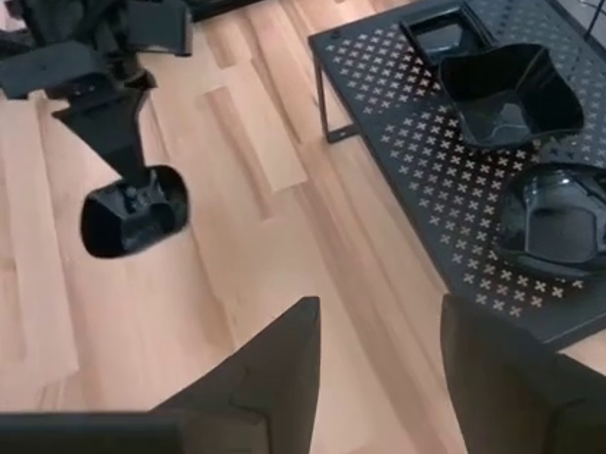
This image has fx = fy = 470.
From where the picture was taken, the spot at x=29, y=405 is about 43.8 centimeters away.
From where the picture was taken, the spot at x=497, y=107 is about 36.5 centimeters away.
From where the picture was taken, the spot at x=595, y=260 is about 28.3 centimeters away.
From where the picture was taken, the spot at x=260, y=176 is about 52.9 centimeters away.
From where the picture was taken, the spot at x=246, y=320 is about 45.1 centimeters away.
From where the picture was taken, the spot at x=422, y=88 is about 38.6 centimeters away.
